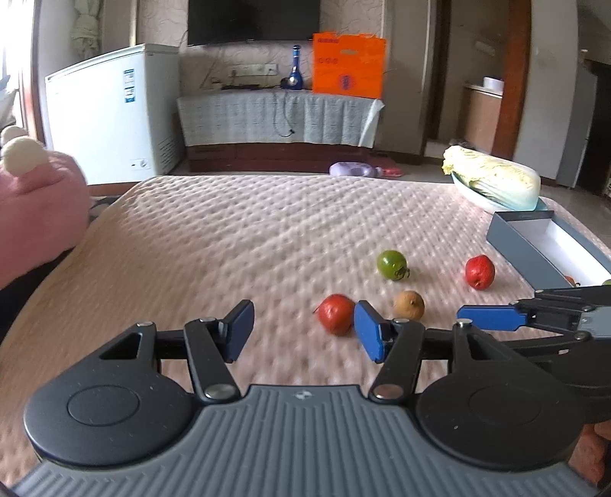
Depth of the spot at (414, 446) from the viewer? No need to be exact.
4 centimeters from the camera.
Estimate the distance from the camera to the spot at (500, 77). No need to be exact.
Looks like 262 centimeters.
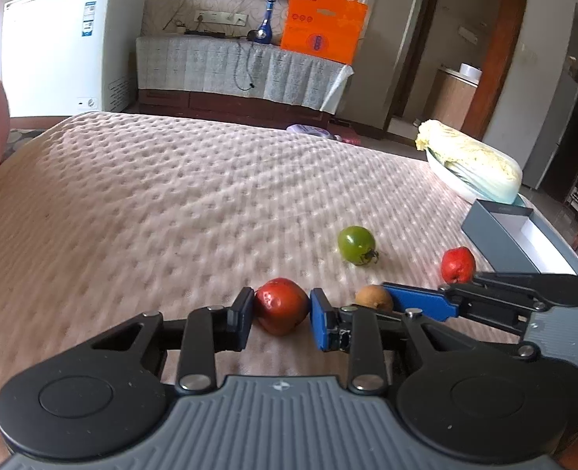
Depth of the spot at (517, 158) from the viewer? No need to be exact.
231 centimeters from the camera.
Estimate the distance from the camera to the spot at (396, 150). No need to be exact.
Looks like 213 centimeters.
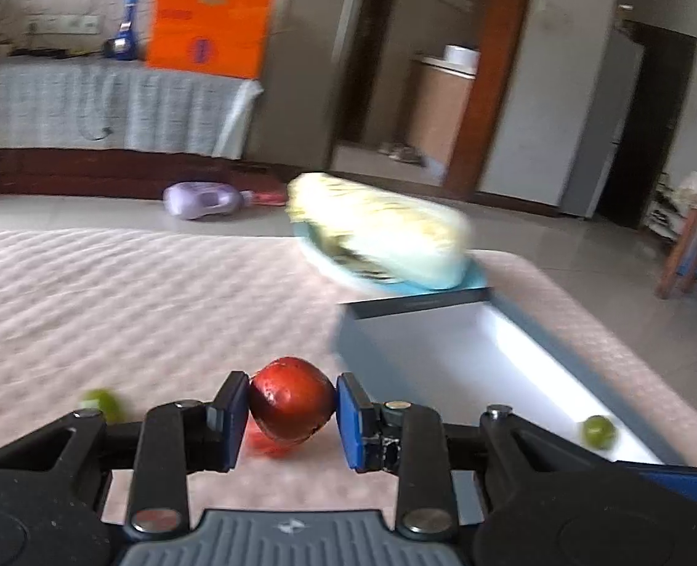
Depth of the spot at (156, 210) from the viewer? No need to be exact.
158 centimeters from the camera.
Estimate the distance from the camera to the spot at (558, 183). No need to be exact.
Looks like 302 centimeters.
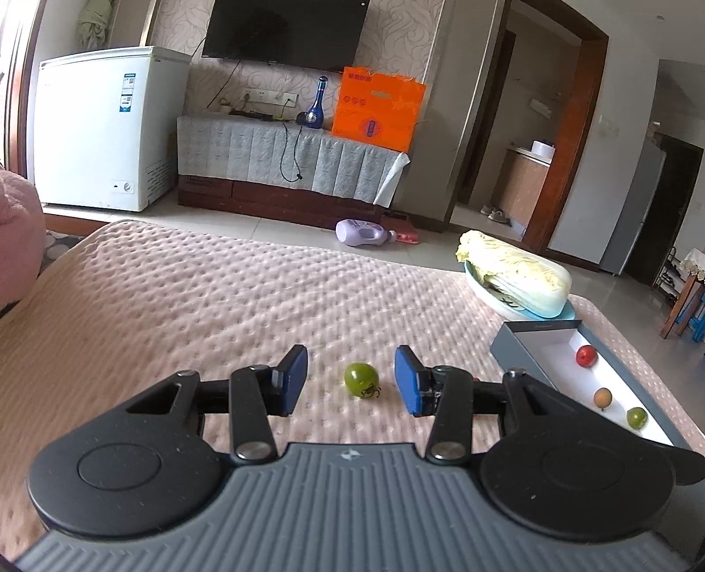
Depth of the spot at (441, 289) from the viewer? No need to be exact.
47 centimeters from the camera.
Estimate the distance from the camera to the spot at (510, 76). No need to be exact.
Looks like 275 centimeters.
